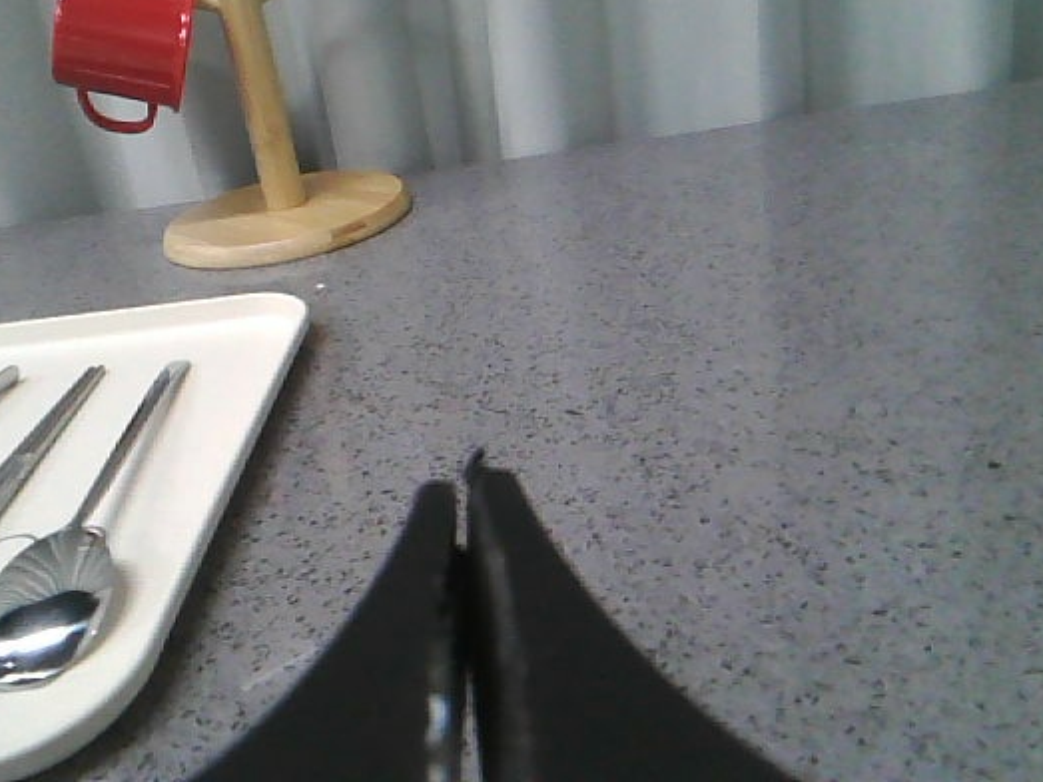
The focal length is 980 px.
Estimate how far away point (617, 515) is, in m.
0.281
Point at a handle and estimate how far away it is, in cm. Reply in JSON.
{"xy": [94, 114], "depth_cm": 54.8}
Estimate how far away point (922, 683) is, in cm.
21.2
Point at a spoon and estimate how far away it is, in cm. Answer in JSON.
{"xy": [42, 611], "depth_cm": 26.5}
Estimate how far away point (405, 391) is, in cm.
37.2
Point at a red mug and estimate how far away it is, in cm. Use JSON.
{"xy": [122, 24], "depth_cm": 50.5}
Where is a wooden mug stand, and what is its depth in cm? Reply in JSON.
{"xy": [294, 214], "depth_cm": 57.0}
